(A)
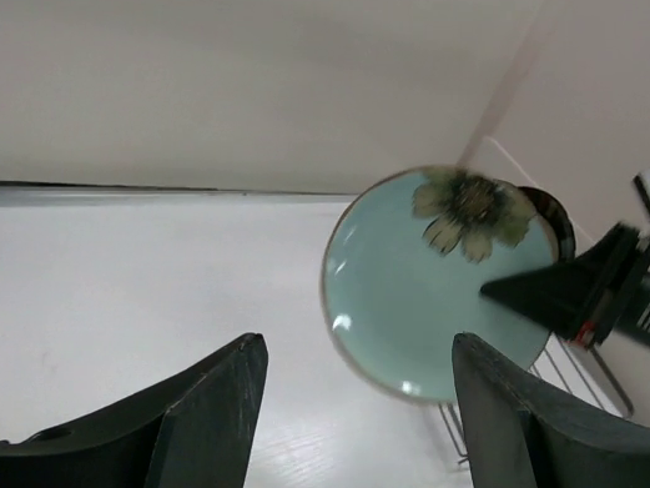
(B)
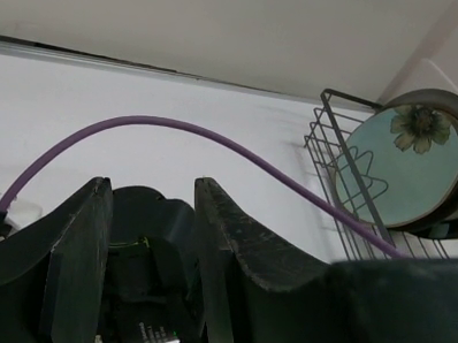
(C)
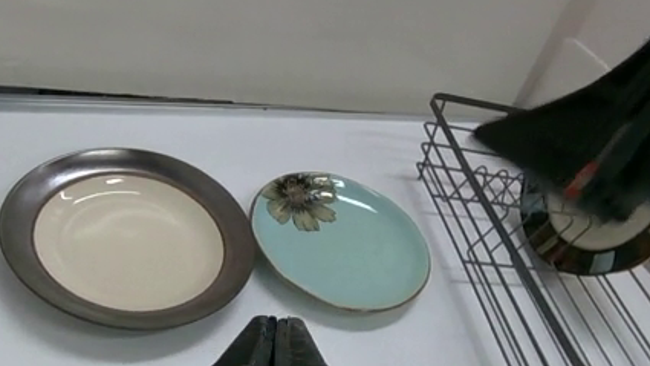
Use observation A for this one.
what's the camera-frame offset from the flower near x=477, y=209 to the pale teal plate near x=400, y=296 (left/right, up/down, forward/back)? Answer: Left by 6.4 centimeters, then down by 7.3 centimeters, then forward by 0.2 centimeters
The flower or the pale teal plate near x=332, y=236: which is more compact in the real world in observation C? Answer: The flower
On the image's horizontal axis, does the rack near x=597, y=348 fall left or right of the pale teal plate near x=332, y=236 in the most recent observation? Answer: Right
